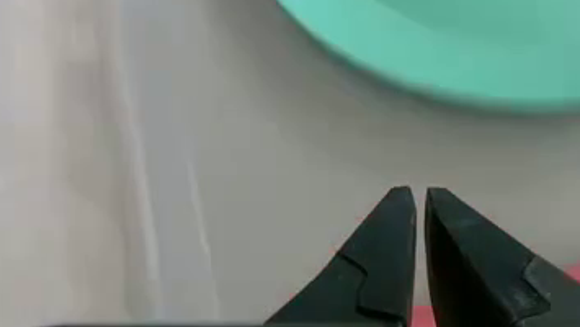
### What's the range from the camera to the spot at [329, 2]?
228 mm.

### Determine the distance from the spot at [329, 2] to the spot at [36, 4].
147 mm.

### Where along the depth axis is the spot at [154, 244], counting from the camera?
204 mm.

### Depth check: is the spot at [505, 40] in front of the spot at [36, 4] from the camera's point of view?
Yep.

### What's the z-distance of the spot at [77, 98] from the camera?
244 mm.

### need distance the spot at [77, 98] to the spot at [154, 244]
81 mm.

### Let me check the distance from the spot at [193, 275] to the spot at [23, 188].
84 mm.

### Estimate the camera's range to the spot at [23, 188].
229 mm.

